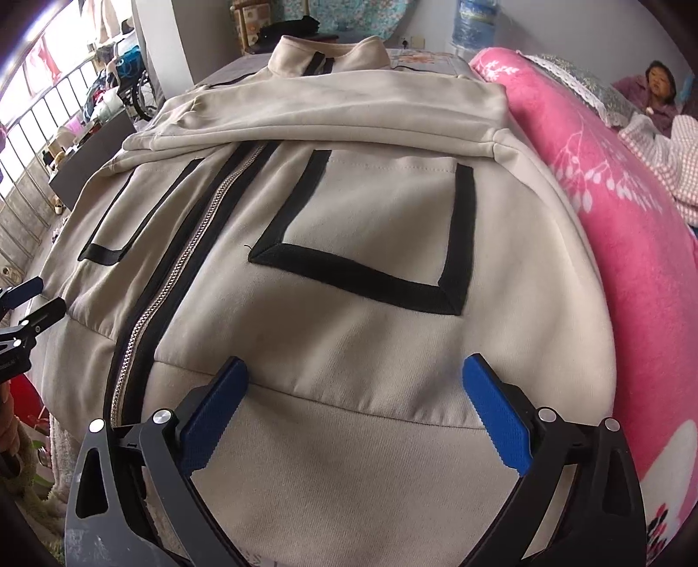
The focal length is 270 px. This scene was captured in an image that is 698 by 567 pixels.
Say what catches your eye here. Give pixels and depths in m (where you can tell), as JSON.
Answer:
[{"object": "pink blanket", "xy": [611, 210]}, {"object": "zip", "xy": [175, 279], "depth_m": 0.138}]

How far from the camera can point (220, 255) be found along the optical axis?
0.433ft

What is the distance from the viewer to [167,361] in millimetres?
102

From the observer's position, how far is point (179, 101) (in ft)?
0.89

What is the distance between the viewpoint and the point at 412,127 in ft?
0.56

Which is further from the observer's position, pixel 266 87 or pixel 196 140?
pixel 266 87

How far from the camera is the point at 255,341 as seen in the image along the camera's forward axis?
0.11 meters

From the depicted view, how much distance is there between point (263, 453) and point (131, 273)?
0.480 ft

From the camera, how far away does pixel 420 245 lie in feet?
0.46

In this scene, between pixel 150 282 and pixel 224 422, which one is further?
pixel 150 282

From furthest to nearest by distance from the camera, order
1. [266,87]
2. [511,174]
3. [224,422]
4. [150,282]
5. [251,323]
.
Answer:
[266,87]
[511,174]
[150,282]
[251,323]
[224,422]

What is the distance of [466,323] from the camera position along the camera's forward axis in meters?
0.12

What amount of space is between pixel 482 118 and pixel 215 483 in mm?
295

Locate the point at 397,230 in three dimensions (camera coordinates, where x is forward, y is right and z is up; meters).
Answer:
(0.139, 0.021, 0.029)

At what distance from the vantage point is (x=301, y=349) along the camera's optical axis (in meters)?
0.11

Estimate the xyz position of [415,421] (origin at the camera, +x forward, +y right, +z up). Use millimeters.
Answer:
(99, 24, -56)

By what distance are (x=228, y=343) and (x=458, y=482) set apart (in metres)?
0.12

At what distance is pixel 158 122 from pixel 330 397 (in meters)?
0.41
